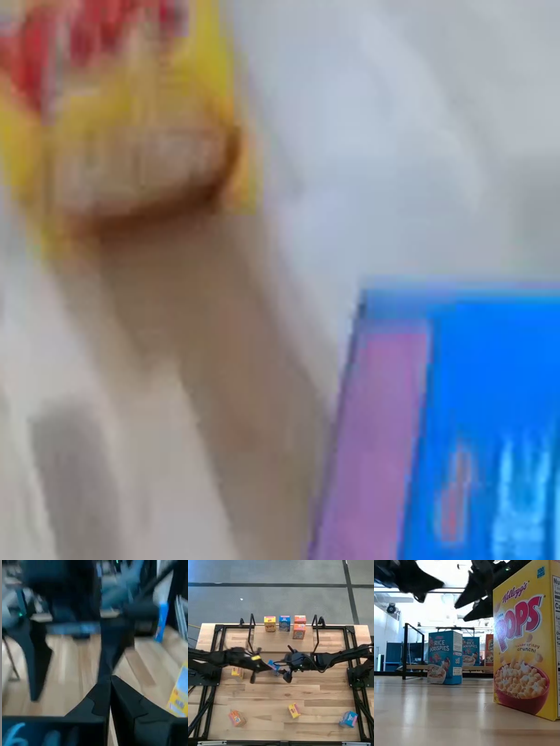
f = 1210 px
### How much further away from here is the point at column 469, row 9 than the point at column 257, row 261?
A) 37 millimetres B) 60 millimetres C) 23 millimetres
B

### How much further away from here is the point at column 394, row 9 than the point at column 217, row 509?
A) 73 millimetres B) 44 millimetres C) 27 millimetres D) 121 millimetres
D

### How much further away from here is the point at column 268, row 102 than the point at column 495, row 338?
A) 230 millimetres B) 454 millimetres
A

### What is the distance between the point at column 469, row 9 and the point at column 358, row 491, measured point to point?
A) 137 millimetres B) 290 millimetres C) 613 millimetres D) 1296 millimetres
B

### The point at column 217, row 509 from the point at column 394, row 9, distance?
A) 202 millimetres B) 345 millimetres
A

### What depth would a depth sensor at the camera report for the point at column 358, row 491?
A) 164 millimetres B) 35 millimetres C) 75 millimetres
A

